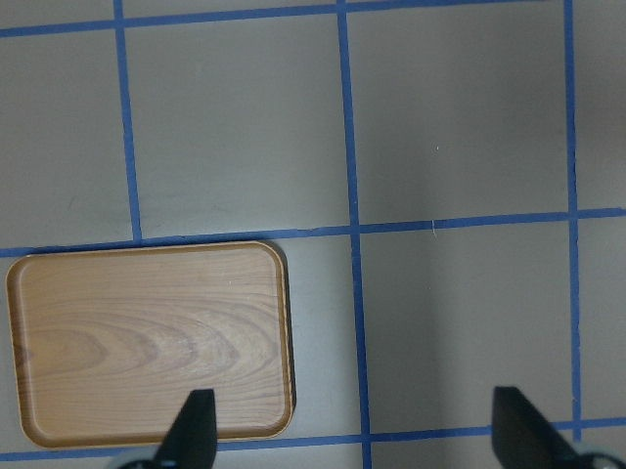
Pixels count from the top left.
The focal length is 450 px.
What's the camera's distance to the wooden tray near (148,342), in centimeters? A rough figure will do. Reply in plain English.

The distance from the camera to the wooden tray near (148,342) is 51 cm.

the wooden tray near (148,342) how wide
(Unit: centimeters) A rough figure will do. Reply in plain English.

Width-wise, the wooden tray near (148,342) comes in at 22 cm.

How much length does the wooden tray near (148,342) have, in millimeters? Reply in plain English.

In the real world, the longest dimension of the wooden tray near (148,342) is about 315 mm.

